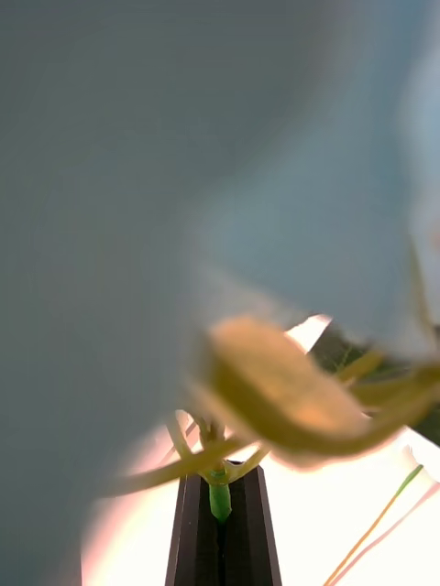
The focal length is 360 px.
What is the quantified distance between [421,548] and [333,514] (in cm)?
8.4

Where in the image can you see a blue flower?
[293,247]

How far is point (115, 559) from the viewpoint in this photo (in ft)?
1.764

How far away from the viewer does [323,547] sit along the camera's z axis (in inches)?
14.03

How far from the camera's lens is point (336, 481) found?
386 mm

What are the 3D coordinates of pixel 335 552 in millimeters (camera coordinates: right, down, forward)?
(117, 251, 345)

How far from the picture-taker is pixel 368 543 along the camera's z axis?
1.088 ft

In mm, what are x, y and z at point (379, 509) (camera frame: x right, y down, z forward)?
(158, 207, 342)

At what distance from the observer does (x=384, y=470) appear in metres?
0.360

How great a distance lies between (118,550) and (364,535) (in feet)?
1.281

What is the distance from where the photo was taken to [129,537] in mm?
546

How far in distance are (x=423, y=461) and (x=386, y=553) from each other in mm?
88

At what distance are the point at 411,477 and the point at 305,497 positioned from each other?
116mm

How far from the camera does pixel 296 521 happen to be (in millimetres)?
389

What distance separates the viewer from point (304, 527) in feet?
1.245
